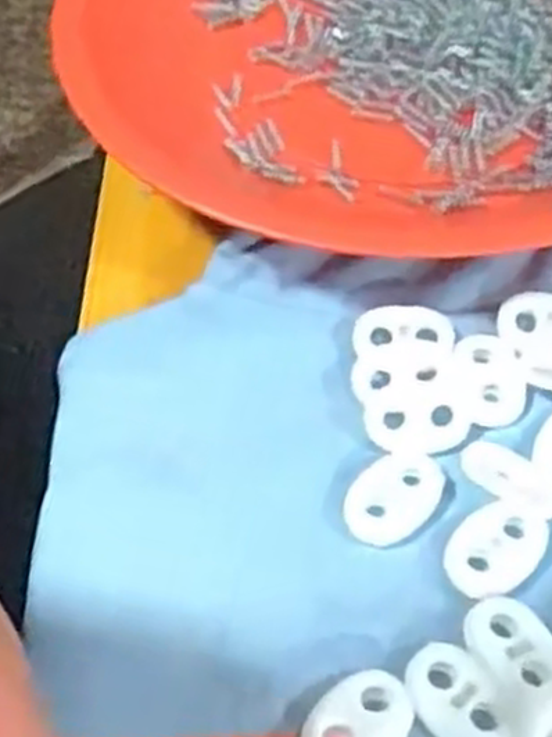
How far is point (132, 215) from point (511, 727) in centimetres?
14.9

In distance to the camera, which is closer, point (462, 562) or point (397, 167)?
point (462, 562)

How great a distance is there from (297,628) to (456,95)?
149 millimetres

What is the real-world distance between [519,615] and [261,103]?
15.7 cm

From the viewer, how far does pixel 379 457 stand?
22.7 centimetres

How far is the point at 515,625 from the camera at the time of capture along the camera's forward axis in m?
0.20

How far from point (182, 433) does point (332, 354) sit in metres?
0.04

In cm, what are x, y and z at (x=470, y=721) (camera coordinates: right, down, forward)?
(3.5, 6.2, 19.5)

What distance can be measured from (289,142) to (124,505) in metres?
0.11

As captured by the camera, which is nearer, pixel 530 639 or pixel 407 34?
pixel 530 639

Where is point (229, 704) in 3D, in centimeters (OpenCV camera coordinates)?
(-0.9, 6.1, 20.2)

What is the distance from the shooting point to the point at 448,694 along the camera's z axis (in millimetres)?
197

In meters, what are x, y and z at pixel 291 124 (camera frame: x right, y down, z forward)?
(0.004, -0.066, 0.287)

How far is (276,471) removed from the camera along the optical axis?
23.1 cm

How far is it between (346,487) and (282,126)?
0.11 metres

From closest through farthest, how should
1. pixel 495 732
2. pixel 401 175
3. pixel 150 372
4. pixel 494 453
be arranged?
pixel 495 732
pixel 494 453
pixel 150 372
pixel 401 175

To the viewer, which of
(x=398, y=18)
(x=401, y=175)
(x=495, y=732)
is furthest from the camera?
(x=398, y=18)

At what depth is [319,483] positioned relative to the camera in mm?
228

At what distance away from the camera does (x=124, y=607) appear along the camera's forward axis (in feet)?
0.72

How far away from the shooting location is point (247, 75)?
0.30 meters

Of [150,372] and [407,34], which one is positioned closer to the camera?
[150,372]

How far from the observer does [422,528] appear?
220mm

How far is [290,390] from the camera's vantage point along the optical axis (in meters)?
0.24
